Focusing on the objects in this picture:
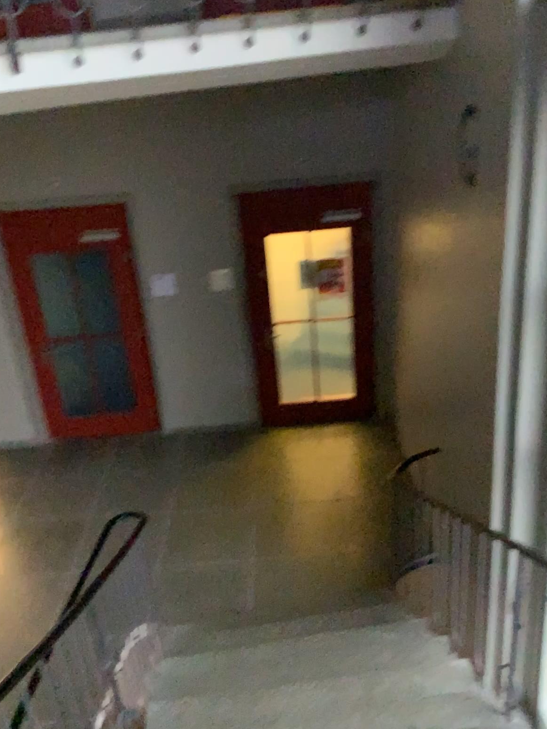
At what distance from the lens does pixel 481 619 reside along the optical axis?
3916 millimetres

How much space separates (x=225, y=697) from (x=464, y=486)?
1790mm

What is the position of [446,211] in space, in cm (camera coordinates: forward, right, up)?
(449, 105, 92)

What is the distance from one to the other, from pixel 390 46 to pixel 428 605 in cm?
319

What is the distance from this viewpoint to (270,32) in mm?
3778

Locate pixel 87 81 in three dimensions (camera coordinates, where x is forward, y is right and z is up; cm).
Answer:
(347, -88, 134)

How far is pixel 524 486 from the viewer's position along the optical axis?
3.73 meters

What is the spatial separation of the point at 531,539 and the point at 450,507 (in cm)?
59

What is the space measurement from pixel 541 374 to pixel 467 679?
1.50 m

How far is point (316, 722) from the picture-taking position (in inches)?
130

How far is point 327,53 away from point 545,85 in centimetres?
123

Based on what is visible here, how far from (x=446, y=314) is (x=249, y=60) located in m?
2.05

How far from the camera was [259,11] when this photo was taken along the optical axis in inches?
141

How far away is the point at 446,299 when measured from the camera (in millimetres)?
4810

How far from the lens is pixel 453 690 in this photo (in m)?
3.49

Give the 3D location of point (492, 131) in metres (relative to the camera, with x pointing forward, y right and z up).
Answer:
(3.30, 0.97, 1.04)

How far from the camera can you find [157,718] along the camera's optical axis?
3.56m

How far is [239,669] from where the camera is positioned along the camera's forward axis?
4.06 metres
